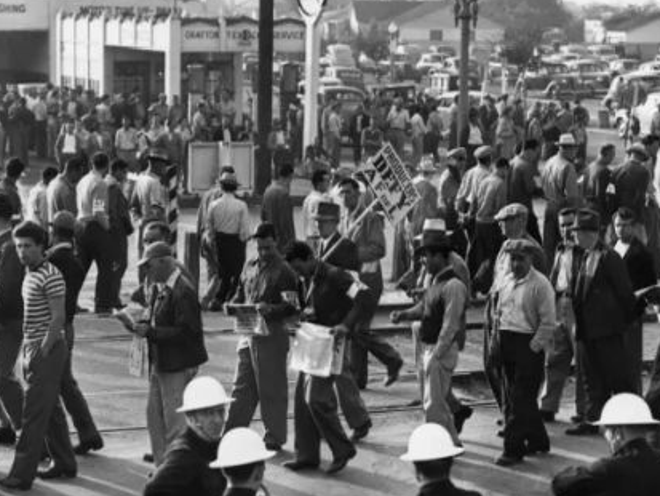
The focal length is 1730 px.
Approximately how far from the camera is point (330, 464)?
1252cm

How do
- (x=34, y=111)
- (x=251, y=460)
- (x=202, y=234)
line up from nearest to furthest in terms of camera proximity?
1. (x=251, y=460)
2. (x=202, y=234)
3. (x=34, y=111)

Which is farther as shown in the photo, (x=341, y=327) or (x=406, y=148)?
(x=406, y=148)

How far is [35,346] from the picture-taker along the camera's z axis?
11.8 metres

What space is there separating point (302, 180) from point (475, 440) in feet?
64.8

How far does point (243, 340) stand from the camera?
1228cm

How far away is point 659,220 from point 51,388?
10201 mm

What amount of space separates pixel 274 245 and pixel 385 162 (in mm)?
7588

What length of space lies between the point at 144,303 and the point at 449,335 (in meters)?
2.27

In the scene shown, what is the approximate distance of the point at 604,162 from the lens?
69.8ft

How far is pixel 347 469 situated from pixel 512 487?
1.21 m

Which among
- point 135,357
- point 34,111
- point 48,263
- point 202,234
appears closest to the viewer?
point 48,263

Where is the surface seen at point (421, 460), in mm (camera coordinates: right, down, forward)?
(384, 894, 7339)

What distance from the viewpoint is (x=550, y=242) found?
20.8m

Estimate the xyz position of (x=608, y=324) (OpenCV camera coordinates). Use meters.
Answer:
(2.07, 0.56, 12.97)

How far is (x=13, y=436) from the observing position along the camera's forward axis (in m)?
13.0

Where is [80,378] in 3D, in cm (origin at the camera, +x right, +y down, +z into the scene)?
(-222, 116, 1537)

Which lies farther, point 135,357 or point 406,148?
point 406,148

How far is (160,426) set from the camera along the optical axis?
1211 centimetres

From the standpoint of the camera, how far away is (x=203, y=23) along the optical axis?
127 ft

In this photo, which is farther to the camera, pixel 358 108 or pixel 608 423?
pixel 358 108

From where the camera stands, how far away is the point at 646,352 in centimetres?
1753

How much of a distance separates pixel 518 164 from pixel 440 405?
7.43 m
